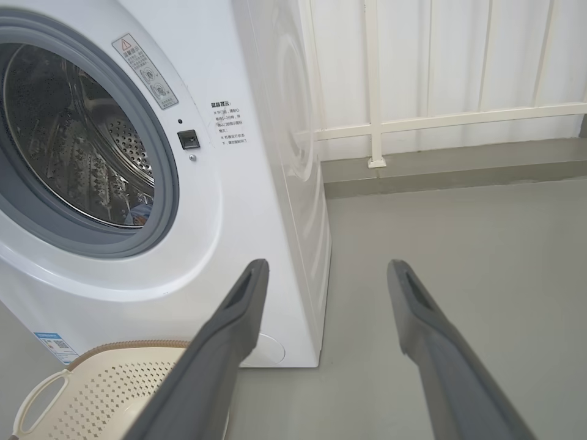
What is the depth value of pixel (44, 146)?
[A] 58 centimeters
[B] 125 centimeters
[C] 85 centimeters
[A]
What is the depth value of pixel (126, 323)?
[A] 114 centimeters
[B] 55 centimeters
[B]
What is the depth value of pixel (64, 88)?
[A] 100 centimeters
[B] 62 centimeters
[B]
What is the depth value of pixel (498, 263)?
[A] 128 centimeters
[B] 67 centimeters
[B]
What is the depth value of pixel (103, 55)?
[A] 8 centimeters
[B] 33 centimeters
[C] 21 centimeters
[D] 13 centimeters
[B]
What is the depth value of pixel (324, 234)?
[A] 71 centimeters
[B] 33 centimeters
[A]
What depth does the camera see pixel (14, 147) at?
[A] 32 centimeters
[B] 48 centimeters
[B]
